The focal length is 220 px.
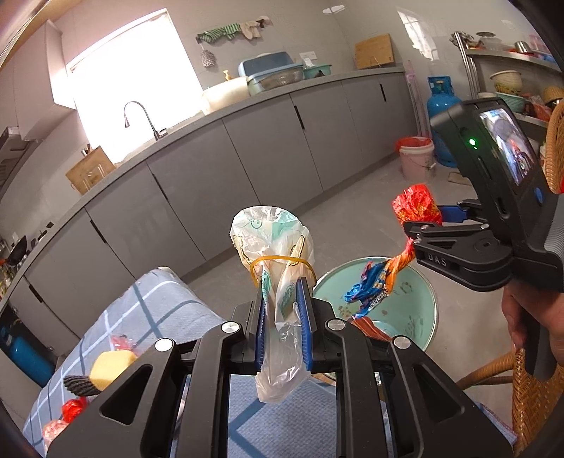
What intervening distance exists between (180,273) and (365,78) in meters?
1.76

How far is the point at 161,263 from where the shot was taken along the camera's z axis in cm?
106.7

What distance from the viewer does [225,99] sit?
0.93 meters

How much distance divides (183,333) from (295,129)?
114.5 centimetres

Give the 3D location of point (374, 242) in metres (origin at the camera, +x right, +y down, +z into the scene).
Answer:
(0.449, 0.053, 0.961)

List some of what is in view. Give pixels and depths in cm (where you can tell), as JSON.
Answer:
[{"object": "checked tablecloth", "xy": [154, 310], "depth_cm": 30.8}, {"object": "yellow sponge", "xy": [111, 364]}, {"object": "clear plastic bag", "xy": [273, 242]}]

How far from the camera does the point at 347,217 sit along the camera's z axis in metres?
1.18

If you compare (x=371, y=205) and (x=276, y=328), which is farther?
(x=371, y=205)

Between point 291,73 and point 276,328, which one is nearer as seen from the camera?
point 276,328

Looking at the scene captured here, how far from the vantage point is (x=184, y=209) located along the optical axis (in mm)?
1029

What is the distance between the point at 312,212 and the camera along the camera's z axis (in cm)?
135.0

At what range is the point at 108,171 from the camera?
43.30 inches

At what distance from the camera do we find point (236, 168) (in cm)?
107.2

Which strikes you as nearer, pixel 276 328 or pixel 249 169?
pixel 276 328

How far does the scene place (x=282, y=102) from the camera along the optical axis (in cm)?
103.1

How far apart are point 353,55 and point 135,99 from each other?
2066mm

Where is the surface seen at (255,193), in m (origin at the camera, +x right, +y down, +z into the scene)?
(-0.132, -0.204, 1.169)

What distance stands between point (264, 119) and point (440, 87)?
4.197 ft
